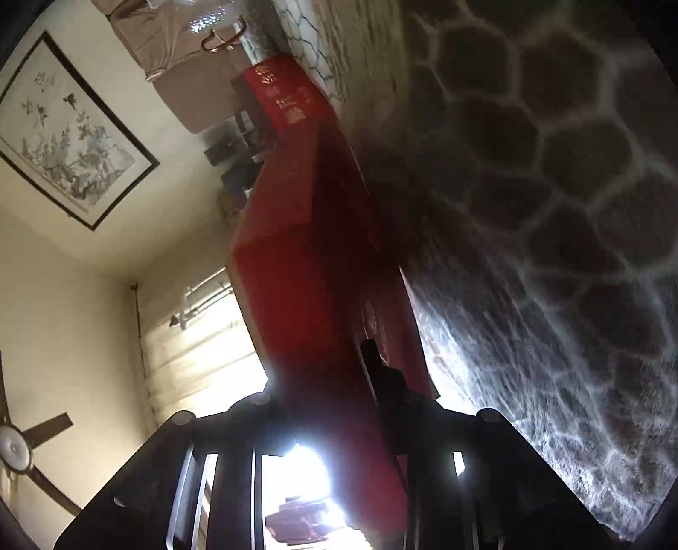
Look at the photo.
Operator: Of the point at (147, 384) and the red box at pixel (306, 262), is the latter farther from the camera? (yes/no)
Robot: no
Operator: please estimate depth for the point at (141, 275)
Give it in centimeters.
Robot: 246.5 centimeters
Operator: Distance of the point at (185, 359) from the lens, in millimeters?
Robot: 1976 millimeters
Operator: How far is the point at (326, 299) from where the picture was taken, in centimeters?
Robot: 7.5 centimeters
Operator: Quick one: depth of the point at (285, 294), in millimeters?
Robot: 75 millimeters
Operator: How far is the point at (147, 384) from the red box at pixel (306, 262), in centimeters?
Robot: 300.0 centimeters
